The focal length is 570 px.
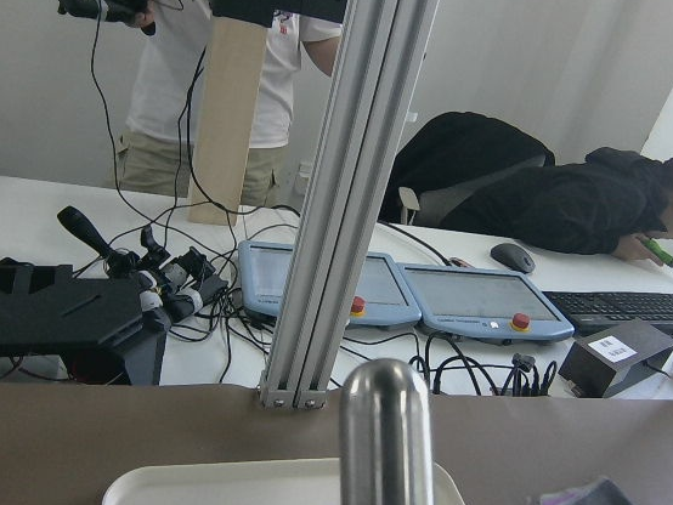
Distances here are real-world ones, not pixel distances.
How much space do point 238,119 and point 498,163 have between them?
3.773ft

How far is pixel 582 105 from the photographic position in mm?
2255

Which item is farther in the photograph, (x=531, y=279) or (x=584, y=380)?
(x=531, y=279)

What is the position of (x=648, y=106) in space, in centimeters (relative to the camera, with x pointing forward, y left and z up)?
(202.4, -113.3, 53.3)

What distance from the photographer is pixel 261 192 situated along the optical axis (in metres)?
1.488

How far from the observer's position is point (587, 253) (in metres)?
1.445

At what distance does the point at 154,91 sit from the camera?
4.366 ft

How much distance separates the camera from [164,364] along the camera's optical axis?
0.760 m

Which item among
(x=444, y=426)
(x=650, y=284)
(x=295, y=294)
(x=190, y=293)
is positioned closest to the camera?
(x=295, y=294)

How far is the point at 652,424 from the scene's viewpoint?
0.710 m

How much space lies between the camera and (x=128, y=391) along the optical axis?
0.559 metres

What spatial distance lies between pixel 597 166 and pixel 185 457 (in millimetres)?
1364

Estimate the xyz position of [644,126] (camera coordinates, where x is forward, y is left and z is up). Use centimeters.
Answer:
(203.4, -112.4, 46.0)

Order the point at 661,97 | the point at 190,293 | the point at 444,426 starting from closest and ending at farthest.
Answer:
the point at 444,426 → the point at 190,293 → the point at 661,97

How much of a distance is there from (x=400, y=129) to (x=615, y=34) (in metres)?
2.080

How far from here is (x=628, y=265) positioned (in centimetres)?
145.9

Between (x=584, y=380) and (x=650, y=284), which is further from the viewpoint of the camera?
(x=650, y=284)

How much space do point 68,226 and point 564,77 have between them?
2105 millimetres

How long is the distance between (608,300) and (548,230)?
0.262m

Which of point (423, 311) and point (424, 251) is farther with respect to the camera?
point (424, 251)

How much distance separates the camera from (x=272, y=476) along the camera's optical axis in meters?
0.506

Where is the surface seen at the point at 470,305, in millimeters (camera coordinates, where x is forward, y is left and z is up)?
(1027, -245, -96)

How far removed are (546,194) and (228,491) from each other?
47.07 inches
